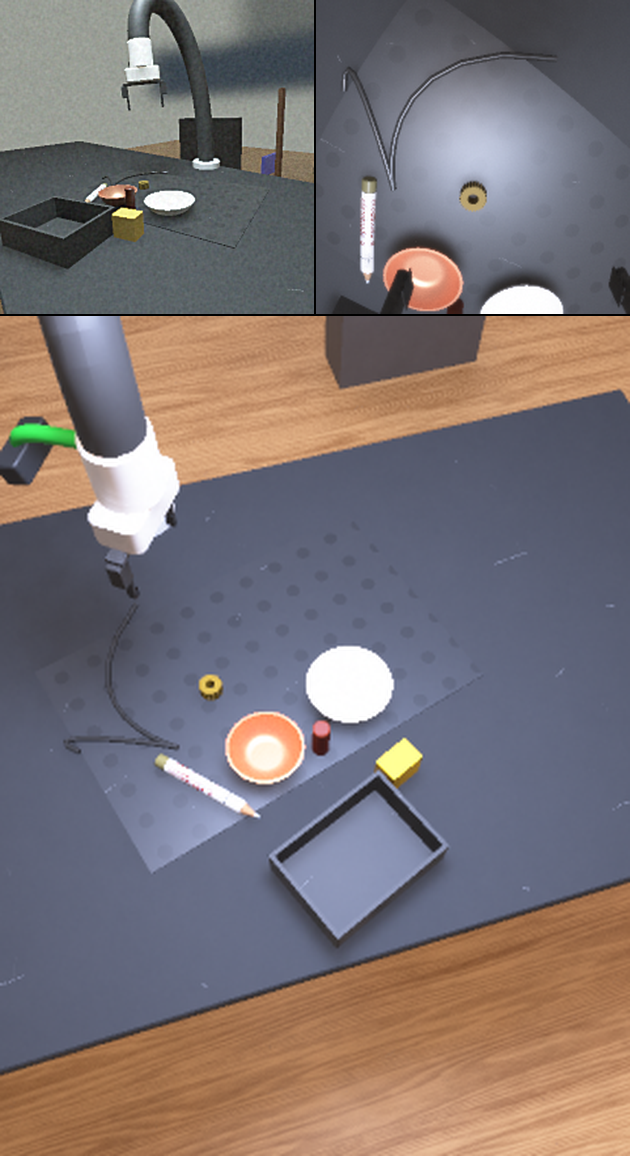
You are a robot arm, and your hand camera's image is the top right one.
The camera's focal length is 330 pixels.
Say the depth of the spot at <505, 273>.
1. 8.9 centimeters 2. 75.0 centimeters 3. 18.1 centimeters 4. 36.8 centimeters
4. 36.8 centimeters

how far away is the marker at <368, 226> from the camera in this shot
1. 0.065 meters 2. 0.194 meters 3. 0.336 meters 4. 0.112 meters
3. 0.336 meters

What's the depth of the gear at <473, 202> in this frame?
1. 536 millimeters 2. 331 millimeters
2. 331 millimeters

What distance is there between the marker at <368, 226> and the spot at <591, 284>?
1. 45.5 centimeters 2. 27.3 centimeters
2. 27.3 centimeters

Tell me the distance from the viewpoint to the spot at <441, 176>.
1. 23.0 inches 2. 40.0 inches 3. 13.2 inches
3. 13.2 inches

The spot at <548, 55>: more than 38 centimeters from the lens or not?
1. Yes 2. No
2. No

